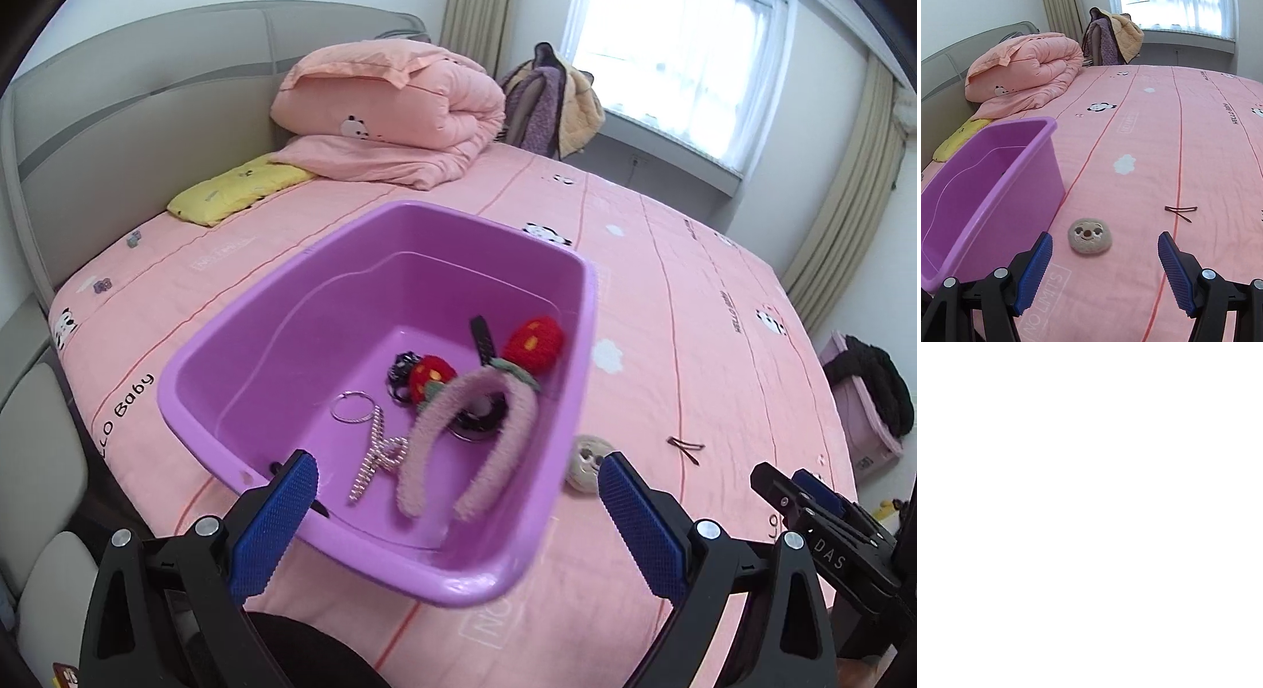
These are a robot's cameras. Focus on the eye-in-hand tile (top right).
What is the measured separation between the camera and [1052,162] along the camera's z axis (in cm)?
37.7

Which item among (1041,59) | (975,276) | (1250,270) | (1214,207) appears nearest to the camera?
(975,276)

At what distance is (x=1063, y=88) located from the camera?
108.7cm

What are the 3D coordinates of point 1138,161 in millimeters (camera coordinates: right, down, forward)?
(120, -26, 485)

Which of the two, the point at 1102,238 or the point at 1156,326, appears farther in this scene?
the point at 1102,238

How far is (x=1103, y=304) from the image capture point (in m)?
0.247

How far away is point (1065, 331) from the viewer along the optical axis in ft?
0.716

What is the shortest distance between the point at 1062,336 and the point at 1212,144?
604 mm

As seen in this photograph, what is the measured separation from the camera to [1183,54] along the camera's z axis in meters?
2.109

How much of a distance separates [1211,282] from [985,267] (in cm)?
27.1

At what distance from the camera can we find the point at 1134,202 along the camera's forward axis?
38.9cm

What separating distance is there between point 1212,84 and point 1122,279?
3.775 feet

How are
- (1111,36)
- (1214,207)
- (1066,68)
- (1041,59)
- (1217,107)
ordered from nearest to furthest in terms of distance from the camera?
1. (1214,207)
2. (1217,107)
3. (1041,59)
4. (1066,68)
5. (1111,36)

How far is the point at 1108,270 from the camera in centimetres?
29.1

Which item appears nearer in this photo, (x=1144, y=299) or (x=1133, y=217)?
(x=1144, y=299)

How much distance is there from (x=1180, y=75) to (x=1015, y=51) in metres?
0.991

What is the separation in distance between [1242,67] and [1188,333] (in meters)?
2.495

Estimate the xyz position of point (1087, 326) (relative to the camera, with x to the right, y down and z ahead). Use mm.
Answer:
(-12, 240, 222)

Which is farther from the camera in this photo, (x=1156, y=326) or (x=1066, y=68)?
(x=1066, y=68)

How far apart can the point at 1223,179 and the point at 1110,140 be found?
0.348 metres

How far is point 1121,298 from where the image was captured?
0.248 m

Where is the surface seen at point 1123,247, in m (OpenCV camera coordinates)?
(0.056, 0.137, 0.319)

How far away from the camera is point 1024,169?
281mm
